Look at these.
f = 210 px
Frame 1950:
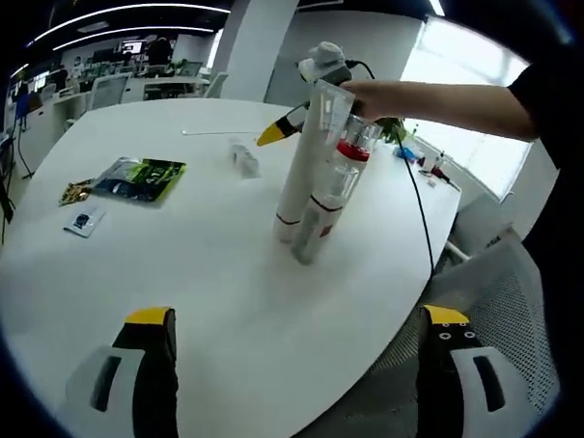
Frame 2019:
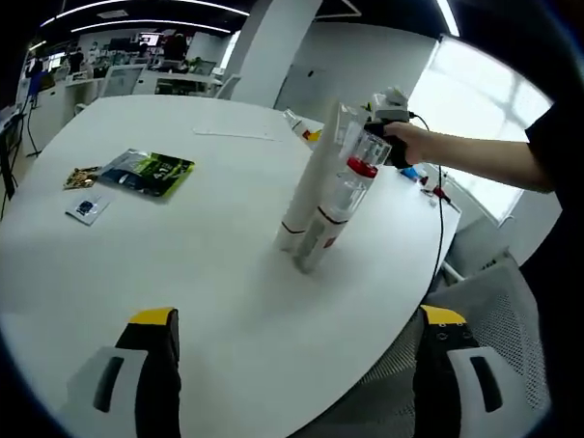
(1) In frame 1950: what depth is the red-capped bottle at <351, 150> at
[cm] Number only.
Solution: 21.6
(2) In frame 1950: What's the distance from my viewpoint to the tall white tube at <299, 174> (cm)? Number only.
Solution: 19.9
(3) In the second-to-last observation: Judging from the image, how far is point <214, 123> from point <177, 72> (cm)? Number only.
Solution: 360.5
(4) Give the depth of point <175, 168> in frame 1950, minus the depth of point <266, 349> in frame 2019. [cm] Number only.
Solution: 15.1
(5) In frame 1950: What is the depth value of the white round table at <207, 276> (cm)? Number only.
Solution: 18.8
